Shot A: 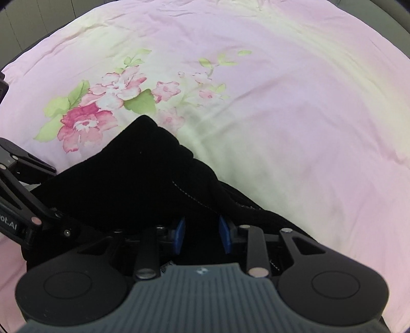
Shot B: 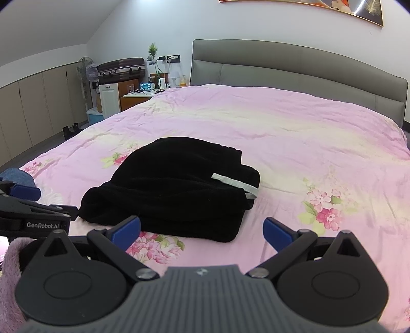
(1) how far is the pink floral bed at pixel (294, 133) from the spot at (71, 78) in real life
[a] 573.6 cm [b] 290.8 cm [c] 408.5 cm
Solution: c
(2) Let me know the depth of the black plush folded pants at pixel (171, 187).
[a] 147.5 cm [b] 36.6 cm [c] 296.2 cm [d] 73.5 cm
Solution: b
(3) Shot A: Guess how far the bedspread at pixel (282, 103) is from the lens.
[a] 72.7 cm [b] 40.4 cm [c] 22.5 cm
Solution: c
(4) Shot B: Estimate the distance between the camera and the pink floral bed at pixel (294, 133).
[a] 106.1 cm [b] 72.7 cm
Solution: b
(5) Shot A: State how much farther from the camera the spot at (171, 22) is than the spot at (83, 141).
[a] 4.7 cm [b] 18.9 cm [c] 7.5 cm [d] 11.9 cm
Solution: d
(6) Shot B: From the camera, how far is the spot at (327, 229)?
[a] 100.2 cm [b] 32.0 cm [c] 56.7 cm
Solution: b
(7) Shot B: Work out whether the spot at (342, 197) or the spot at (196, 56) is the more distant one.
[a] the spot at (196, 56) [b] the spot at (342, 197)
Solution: a
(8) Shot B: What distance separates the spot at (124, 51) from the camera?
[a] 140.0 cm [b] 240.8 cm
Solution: b
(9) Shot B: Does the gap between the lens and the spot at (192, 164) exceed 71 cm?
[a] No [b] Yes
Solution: a
